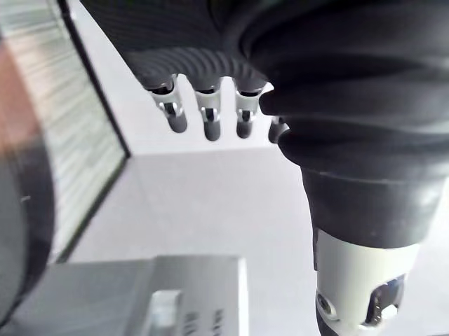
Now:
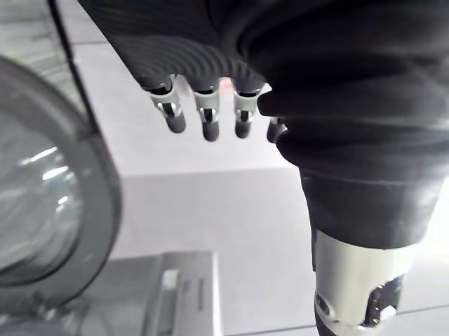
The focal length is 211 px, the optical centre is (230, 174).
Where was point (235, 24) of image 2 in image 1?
on the gripper
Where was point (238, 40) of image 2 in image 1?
on the gripper
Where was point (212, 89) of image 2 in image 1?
on the gripper
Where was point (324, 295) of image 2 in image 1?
on the gripper
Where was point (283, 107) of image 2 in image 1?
on the gripper
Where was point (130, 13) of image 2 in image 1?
on the gripper
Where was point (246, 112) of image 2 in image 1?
on the gripper
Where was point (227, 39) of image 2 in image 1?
on the gripper
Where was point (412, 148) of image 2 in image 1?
on the gripper
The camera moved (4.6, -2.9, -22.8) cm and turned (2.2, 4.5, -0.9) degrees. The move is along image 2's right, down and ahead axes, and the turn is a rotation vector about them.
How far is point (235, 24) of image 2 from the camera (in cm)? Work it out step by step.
Same point in image 1: it moves with the camera, so can't triangulate
Depth ≈ 6.0 cm
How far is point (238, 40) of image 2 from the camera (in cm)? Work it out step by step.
Same point in image 1: it moves with the camera, so can't triangulate
Depth ≈ 6.5 cm
